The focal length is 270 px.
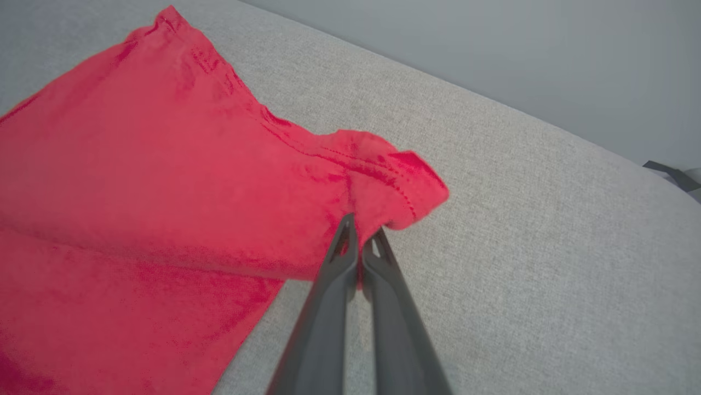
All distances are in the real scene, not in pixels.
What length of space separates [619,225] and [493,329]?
0.514 ft

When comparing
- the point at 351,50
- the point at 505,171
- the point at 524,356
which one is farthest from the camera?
the point at 351,50

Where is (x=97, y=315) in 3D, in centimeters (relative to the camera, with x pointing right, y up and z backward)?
(-16.1, -7.6, -16.5)

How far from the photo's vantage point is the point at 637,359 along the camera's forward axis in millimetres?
190

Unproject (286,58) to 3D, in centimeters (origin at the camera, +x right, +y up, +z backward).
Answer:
(-6.1, 13.5, -26.1)

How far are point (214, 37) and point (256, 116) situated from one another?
0.385ft

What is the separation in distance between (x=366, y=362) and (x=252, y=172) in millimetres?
153

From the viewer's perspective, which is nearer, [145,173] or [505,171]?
[145,173]

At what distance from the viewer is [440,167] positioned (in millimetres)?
227

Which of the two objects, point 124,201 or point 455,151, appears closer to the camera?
point 124,201

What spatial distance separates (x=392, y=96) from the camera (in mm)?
256

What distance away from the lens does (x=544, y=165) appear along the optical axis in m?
0.24

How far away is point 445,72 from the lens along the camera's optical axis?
47.3cm

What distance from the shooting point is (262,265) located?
180mm

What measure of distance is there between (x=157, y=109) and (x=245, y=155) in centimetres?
8.5

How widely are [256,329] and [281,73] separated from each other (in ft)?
0.71

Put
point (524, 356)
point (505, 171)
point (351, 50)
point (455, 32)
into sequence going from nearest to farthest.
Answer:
point (524, 356), point (505, 171), point (351, 50), point (455, 32)

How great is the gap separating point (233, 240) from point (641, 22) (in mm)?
491

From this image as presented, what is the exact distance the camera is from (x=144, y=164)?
0.20 m

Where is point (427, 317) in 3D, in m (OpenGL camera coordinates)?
(0.055, -0.084, -0.187)

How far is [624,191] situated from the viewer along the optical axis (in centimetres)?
24.2

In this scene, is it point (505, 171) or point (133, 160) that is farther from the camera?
point (505, 171)

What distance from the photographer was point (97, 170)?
0.19m
